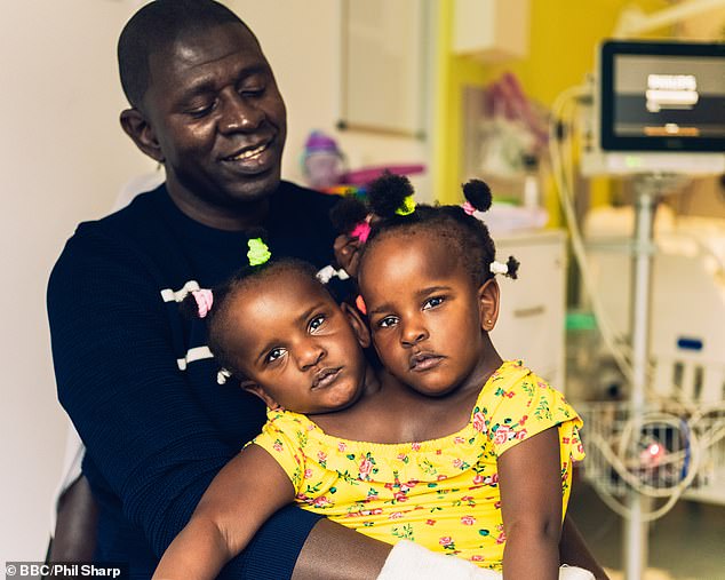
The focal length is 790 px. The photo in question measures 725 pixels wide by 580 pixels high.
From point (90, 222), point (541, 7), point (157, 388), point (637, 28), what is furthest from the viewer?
point (541, 7)

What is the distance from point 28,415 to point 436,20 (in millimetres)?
2016

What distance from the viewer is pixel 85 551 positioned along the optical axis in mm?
1326

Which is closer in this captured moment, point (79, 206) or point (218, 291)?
point (218, 291)

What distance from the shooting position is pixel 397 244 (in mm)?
1091

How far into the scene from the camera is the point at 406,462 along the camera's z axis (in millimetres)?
1058

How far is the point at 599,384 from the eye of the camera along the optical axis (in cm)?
305

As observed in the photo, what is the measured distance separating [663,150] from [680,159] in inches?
2.2

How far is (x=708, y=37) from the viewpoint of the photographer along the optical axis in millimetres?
4895

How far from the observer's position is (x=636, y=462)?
223 cm

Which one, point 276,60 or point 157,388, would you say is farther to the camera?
point 276,60

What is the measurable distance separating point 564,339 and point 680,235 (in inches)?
20.5

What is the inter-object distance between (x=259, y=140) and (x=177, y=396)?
45 centimetres

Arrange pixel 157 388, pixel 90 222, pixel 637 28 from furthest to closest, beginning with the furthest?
1. pixel 637 28
2. pixel 90 222
3. pixel 157 388

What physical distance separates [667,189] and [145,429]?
1.74m

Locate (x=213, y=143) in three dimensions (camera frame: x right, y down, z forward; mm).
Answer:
(-238, -234, 1258)

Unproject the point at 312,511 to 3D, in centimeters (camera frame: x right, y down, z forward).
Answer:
(-7, 30, 108)

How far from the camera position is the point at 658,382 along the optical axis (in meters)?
2.62

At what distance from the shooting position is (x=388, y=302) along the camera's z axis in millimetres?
1078

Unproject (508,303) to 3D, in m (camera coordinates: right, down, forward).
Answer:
(0.42, 0.04, 2.25)

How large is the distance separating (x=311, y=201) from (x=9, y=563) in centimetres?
95

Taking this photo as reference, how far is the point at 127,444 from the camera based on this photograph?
101 centimetres

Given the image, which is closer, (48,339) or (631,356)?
(48,339)
